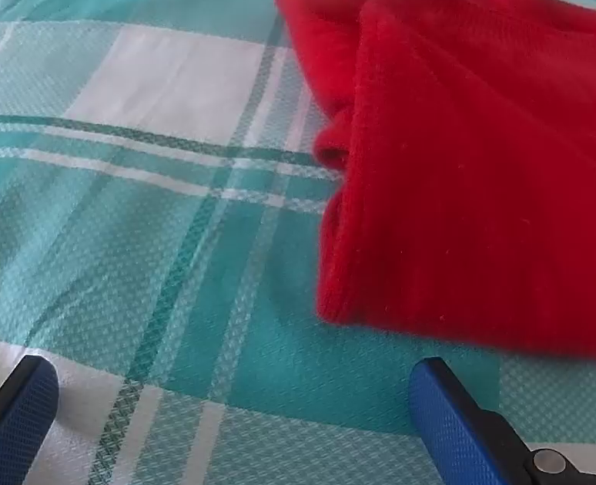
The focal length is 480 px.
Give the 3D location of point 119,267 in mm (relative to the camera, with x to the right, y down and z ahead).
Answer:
(-53, 8, 136)

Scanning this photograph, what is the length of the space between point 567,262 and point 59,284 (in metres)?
0.155

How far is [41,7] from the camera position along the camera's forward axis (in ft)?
0.750

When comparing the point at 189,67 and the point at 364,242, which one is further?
the point at 189,67

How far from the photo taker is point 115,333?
12.2 centimetres

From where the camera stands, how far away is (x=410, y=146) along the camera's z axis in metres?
0.136

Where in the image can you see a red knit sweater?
(545,174)

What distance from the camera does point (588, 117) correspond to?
0.186 m

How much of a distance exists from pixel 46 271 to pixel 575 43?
30.3 centimetres

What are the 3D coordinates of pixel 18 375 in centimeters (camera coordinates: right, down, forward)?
(-6.2, 3.1, 9.1)

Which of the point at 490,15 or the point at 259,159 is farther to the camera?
the point at 490,15

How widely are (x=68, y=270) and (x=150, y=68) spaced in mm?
112

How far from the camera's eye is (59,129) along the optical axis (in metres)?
0.172

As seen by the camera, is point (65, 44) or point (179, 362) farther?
point (65, 44)

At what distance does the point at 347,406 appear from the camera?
0.382 feet

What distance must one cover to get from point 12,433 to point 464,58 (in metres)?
0.222

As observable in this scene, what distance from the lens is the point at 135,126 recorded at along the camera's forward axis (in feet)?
0.582

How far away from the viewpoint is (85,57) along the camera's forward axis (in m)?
0.202
